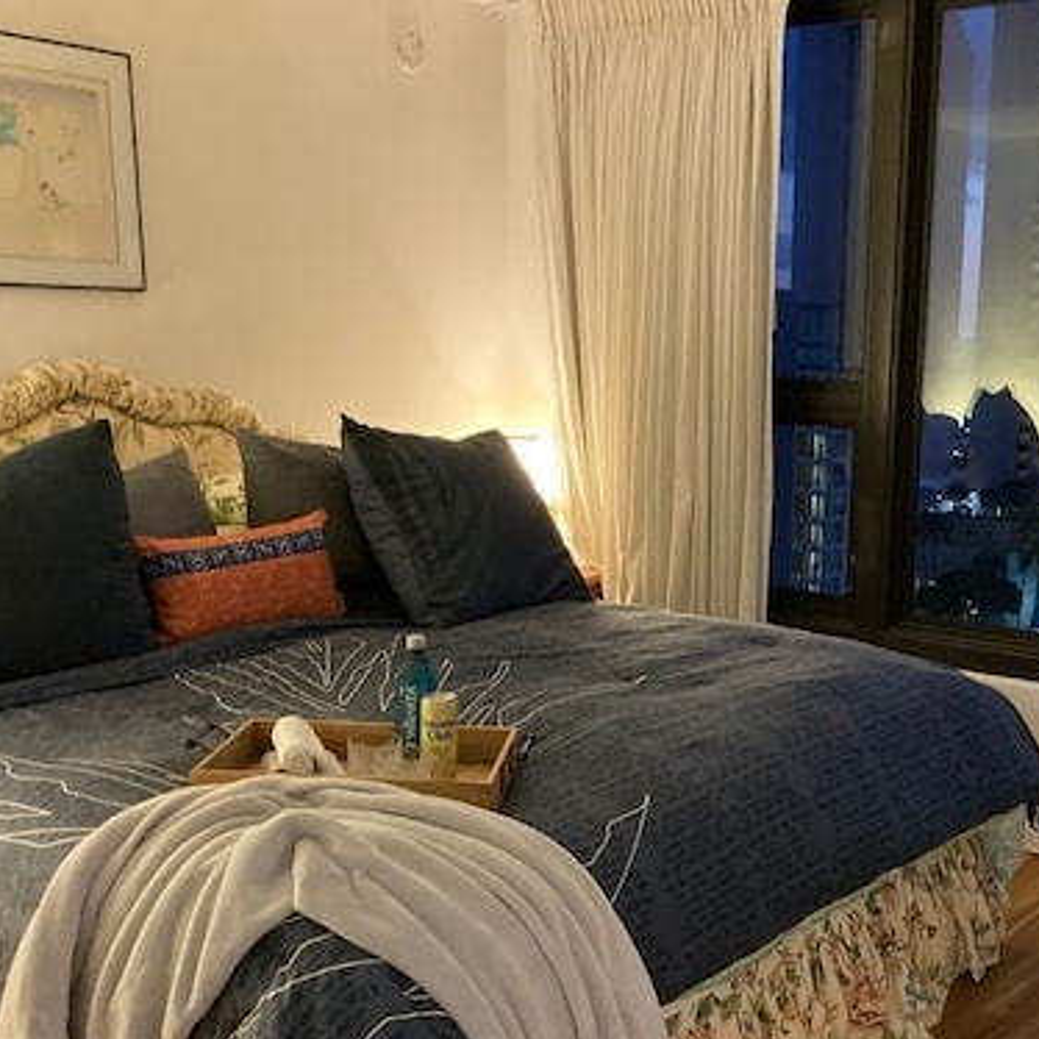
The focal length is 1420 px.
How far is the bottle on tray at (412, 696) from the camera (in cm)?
220.3
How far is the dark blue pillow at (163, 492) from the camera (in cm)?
296.5
